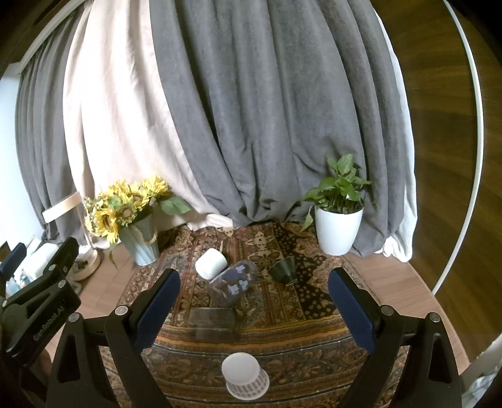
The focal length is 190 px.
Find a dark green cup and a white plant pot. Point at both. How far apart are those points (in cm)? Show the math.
Dark green cup: at (284, 269), depth ≈ 43.5 cm
White plant pot: at (337, 228), depth ≈ 46.6 cm
Offset across the image ≈ 17.3 cm
Depth offset = 46.6 − 43.5 = 3.1 cm
Straight-line distance = √(offset across the image² + depth offset²) = √(17.3² + 3.1²) = 17.6 cm
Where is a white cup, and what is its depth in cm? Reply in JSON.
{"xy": [245, 374], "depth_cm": 18.9}
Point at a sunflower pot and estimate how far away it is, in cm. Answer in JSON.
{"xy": [142, 242], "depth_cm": 50.7}
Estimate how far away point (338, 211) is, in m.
0.471
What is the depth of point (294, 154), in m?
0.585
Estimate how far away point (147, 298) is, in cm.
7.7
